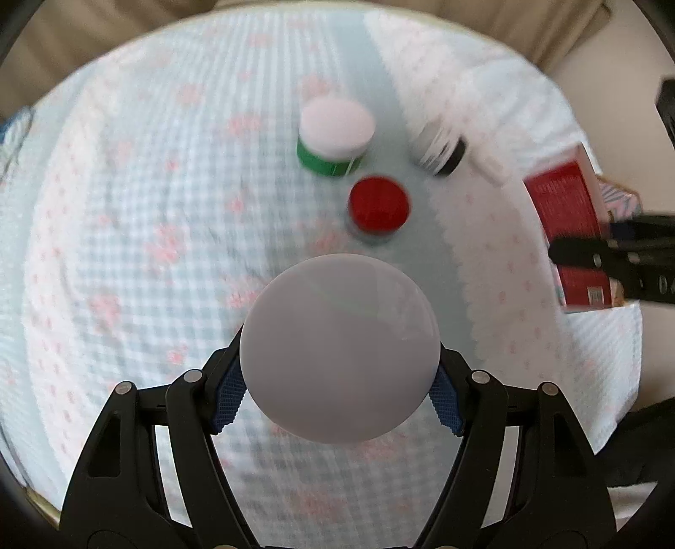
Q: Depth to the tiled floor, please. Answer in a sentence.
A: I can't spot any tiled floor.
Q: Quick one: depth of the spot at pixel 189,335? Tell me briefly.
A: Somewhere near 19 centimetres.
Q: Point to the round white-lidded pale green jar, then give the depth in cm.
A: 339,354, 7 centimetres
